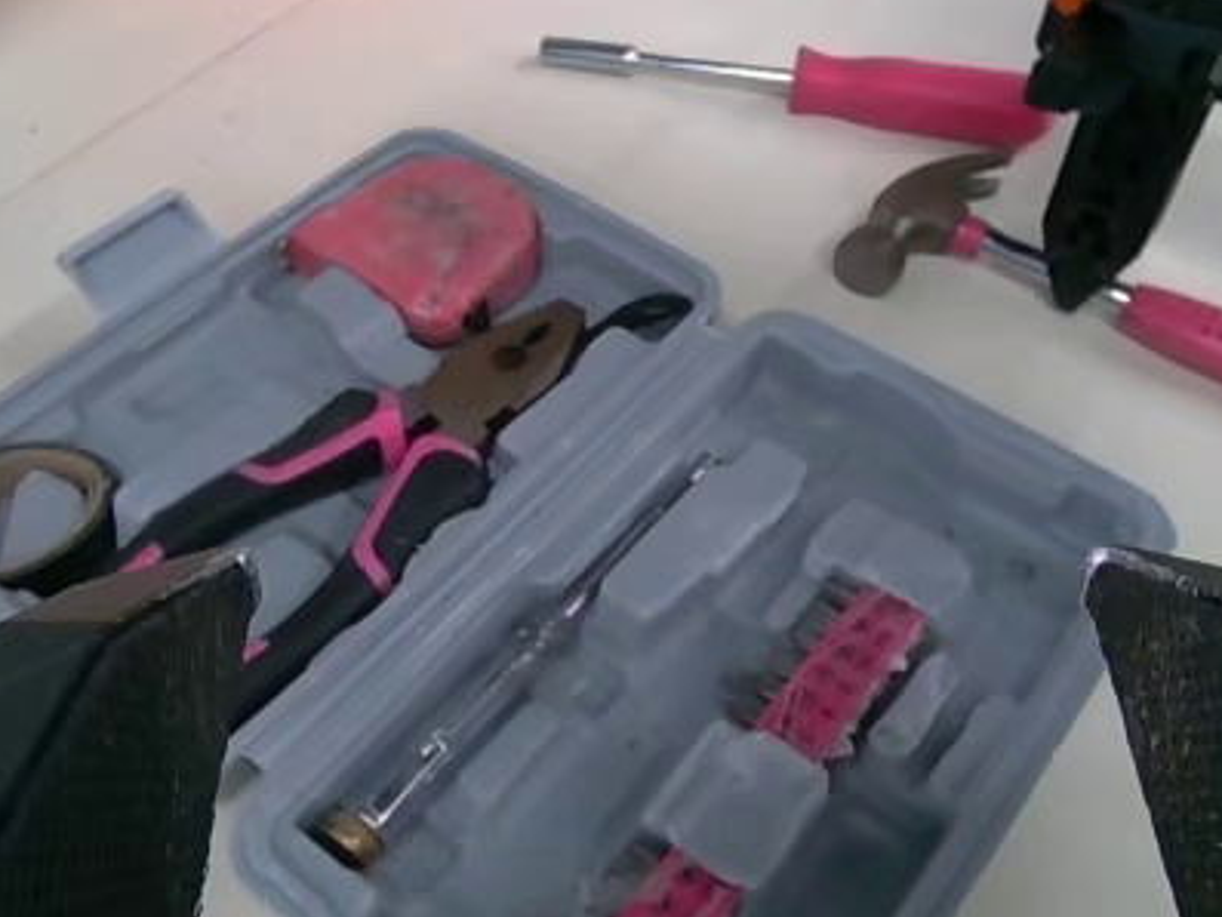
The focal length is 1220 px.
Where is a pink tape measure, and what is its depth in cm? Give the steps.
Position in the image: (410, 247)
Edges: (345, 191), (524, 294)
Span in the image = sqrt((524 - 345)**2 + (294 - 191)**2) = 207 px
Real span ~ 6.1 cm
Distance from the camera = focal length * real span / span in the image = 1220 * 6.1 / 207 = 36.0 cm
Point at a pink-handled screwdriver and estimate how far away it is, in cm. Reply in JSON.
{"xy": [900, 84], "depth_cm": 39.8}
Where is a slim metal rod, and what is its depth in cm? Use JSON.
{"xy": [589, 589], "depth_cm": 27.6}
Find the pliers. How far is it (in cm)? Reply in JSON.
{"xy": [392, 450], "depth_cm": 29.8}
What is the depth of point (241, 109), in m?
0.408
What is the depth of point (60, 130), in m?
0.399
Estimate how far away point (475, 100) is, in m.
0.413
